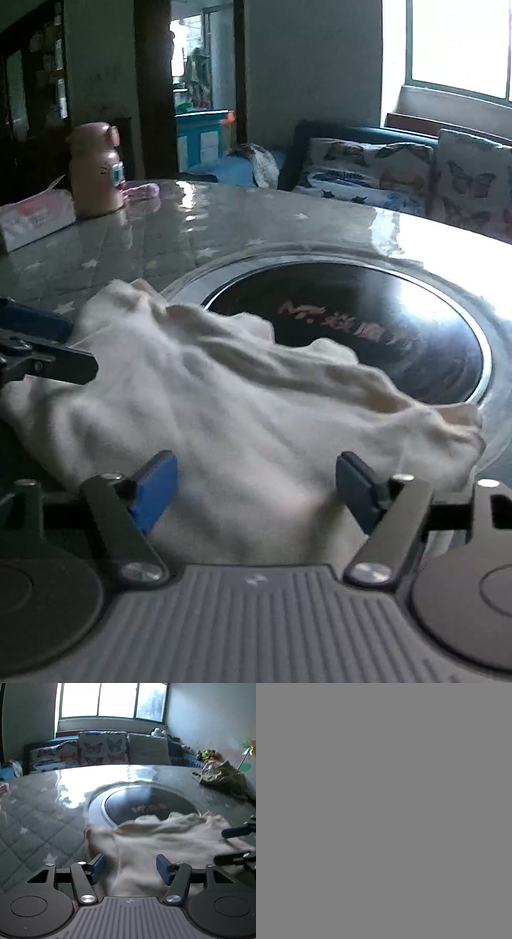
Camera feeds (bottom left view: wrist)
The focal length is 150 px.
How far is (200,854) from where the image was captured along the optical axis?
0.595 feet

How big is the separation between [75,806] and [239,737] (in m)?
2.036

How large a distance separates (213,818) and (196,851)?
125mm

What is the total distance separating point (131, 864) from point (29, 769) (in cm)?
173.1

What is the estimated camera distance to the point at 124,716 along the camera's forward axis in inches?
94.17

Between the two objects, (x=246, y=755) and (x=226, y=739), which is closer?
(x=246, y=755)

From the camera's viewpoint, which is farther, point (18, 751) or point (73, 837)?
point (18, 751)

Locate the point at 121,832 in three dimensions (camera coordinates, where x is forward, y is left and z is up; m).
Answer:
(0.221, 0.009, -0.034)

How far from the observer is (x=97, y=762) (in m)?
1.667

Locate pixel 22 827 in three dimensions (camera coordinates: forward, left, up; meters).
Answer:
(0.227, 0.206, -0.028)

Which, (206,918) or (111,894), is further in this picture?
(111,894)

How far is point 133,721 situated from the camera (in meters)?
2.385

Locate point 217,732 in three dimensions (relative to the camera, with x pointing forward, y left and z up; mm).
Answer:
(1578, -1265, 1166)

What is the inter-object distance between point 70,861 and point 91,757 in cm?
166.3

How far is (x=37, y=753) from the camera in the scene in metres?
1.395

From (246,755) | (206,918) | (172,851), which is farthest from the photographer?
(246,755)

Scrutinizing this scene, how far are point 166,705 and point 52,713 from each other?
2.286 m

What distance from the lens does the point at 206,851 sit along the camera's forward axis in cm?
18.8

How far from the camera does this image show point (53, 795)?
343 millimetres

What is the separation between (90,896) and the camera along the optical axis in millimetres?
59

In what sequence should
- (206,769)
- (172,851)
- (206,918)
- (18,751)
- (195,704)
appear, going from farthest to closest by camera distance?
(195,704)
(18,751)
(206,769)
(172,851)
(206,918)

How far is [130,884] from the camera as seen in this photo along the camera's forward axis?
0.441 feet

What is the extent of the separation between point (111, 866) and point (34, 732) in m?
2.047
